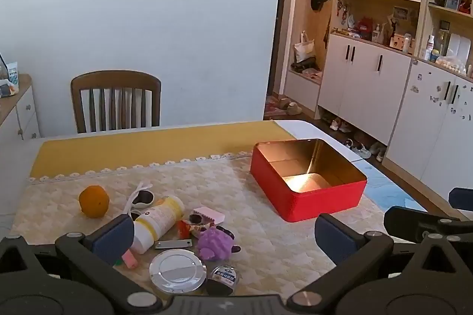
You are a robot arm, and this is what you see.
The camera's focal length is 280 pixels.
In the sentence 'the purple toy is ___ than the red tin box @ (306, 178)', which word makes the sentence true, bigger or smaller?

Smaller.

When packing a bag, which of the red tin box @ (306, 178) or the purple toy is the bulkier item to fit in?

The red tin box.

